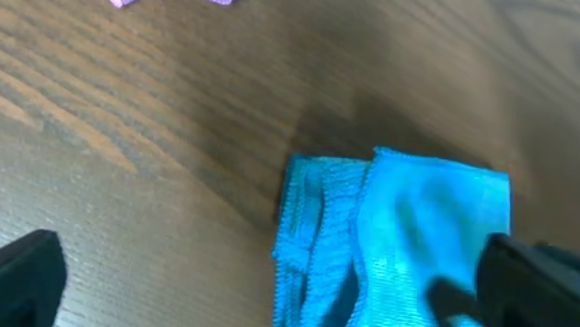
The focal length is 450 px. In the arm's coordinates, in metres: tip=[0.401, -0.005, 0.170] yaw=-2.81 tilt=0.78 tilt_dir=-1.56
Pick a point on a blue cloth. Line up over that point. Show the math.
Blue cloth: at (394, 249)
Spot straight below the gripper: (172, 235)
Offset right in the image: about 0.111 m
Offset up in the image: about -0.006 m
Image right, in the arm's axes = (cos(yaw), sin(yaw)) = (cos(-2.81), sin(-2.81)) = (-0.946, -0.326)
Image up, in the arm's axes = (-sin(yaw), cos(yaw)) = (0.326, -0.946)
Move = offset right * image right + offset up * image up = 0.111 * (-0.946, -0.326) + (-0.006) * (0.326, -0.946) = (-0.107, -0.031) m
New position = tip + move = (0.401, -0.005) + (-0.107, -0.031) = (0.294, -0.036) m
Distance to move = sqrt((-0.107)^2 + (-0.031)^2) = 0.111 m
Lined up to begin with (within 0.02 m)? 0.111 >= 0.02, so no
